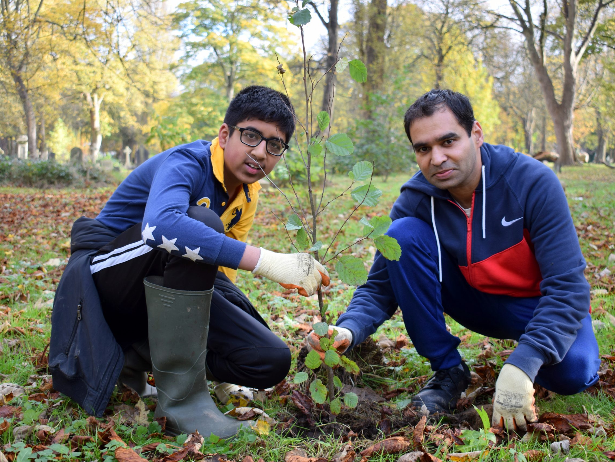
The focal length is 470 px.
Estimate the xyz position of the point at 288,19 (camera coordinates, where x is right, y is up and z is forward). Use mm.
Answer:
(-69, 773, 1721)

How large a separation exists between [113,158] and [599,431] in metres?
41.3

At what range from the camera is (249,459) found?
161 cm

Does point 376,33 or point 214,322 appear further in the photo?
point 376,33

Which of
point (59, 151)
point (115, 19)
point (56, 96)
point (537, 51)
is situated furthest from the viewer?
point (59, 151)

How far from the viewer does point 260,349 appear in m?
2.05

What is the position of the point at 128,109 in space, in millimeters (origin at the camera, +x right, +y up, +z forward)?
(-12636, 8532, 33208)

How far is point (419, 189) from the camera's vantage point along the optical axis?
223 centimetres

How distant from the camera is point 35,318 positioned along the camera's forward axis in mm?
2950

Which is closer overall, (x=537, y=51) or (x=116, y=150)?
(x=537, y=51)

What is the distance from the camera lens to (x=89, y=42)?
7.61m

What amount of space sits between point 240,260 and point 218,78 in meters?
21.5

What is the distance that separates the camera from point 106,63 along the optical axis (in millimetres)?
9133

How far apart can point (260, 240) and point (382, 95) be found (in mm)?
10376

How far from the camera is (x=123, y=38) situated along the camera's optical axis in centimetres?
711

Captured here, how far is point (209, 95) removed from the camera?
69.5 ft

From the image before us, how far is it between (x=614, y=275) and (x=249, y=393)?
309cm

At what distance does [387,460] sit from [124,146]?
158 ft

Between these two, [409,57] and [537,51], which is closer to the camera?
[537,51]

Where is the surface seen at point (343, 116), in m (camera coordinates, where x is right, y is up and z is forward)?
(2.59, 8.29, 34.21)

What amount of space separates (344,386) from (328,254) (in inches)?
123

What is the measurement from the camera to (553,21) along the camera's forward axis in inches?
813

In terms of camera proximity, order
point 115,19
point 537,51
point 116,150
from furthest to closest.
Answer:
point 116,150, point 537,51, point 115,19
